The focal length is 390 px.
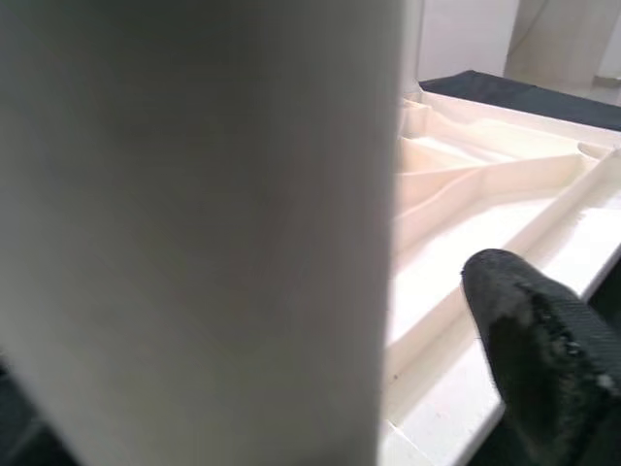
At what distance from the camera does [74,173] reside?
4.0 centimetres

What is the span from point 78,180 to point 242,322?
2.6cm

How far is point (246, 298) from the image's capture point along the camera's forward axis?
0.170 ft

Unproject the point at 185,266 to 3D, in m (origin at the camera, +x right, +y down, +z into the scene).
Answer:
(-0.015, 0.005, 0.048)

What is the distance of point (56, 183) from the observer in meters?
0.04

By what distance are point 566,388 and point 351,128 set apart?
0.187 ft

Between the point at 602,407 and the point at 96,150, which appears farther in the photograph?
the point at 602,407

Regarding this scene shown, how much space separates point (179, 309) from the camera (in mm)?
50

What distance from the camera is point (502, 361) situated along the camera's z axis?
7.1 centimetres

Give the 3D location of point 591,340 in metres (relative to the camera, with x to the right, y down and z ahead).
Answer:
(0.046, 0.018, 0.065)

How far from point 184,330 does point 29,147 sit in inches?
1.52

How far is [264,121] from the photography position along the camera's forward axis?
0.04 metres

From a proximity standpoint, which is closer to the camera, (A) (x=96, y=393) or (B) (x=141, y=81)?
(B) (x=141, y=81)

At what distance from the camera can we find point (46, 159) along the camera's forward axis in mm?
61

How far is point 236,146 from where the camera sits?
0.04m

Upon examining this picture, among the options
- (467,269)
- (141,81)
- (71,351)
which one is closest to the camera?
(141,81)

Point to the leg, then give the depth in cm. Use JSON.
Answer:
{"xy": [195, 233], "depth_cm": 4.7}
